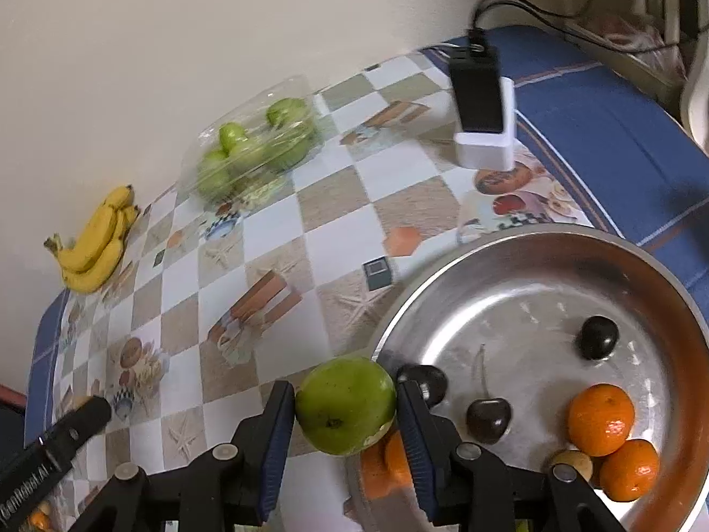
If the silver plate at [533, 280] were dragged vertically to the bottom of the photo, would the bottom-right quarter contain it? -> yes
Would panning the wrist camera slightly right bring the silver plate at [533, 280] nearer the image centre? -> yes
